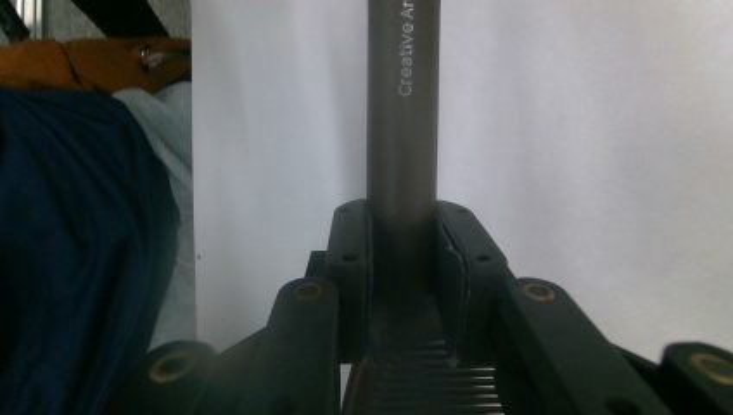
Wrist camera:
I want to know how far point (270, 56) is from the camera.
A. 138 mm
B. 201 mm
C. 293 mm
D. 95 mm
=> B. 201 mm
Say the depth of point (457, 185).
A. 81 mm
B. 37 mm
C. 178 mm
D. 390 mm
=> C. 178 mm
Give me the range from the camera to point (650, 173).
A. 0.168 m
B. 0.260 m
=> A. 0.168 m
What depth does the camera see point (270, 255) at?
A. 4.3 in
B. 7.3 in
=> B. 7.3 in
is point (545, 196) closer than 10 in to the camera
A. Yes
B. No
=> A. Yes
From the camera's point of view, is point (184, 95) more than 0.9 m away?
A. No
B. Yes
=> A. No
